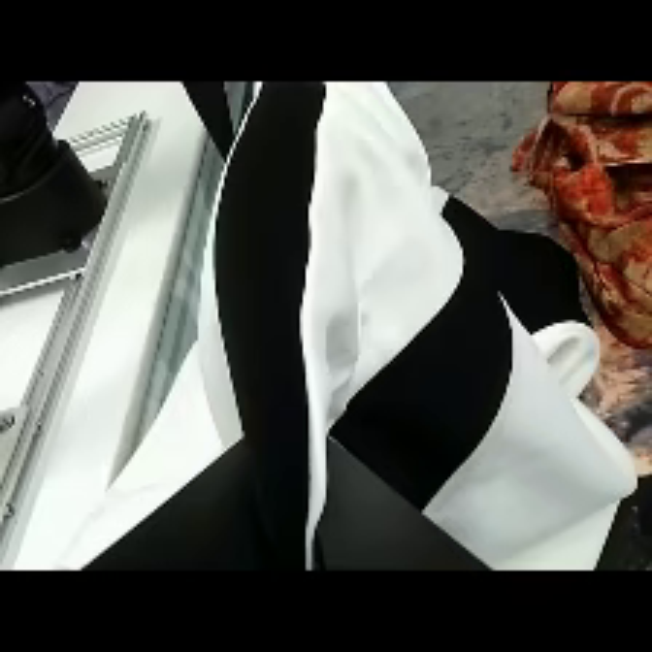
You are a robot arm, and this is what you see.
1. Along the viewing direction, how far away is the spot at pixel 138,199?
The spot at pixel 138,199 sits 79.0 cm from the camera.
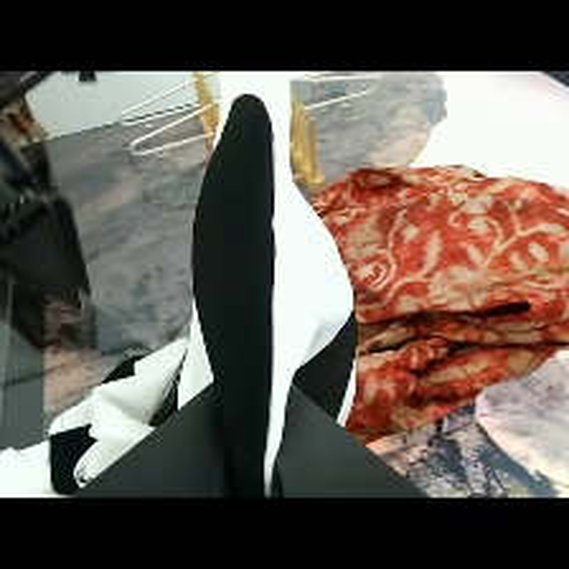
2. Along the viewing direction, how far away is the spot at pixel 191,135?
The spot at pixel 191,135 sits 107.4 cm from the camera.
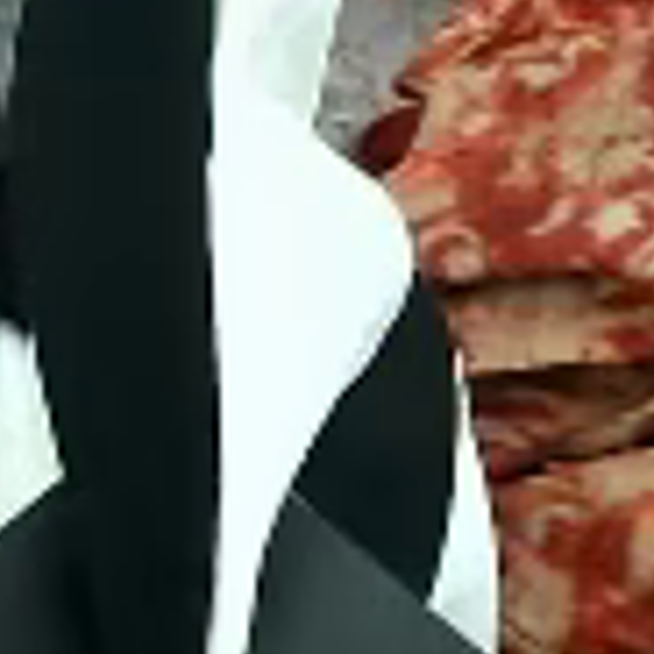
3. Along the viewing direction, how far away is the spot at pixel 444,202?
The spot at pixel 444,202 sits 58.4 cm from the camera.
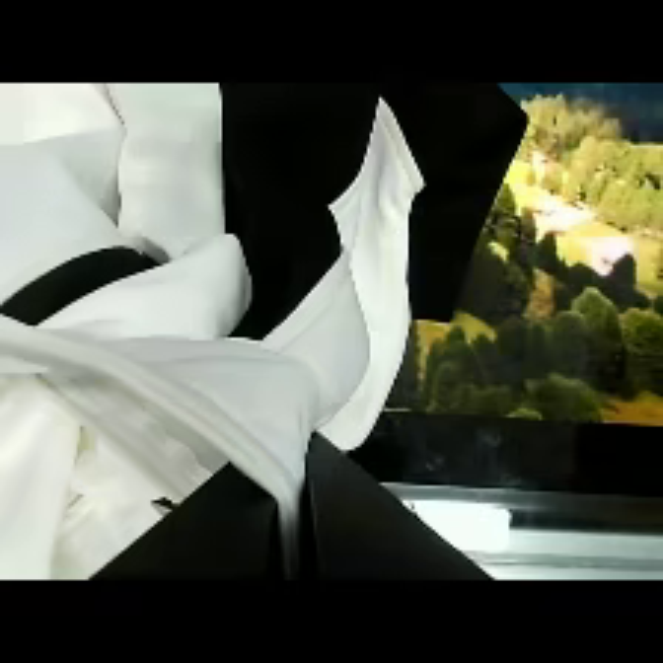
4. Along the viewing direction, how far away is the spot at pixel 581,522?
The spot at pixel 581,522 sits 39.4 cm from the camera.
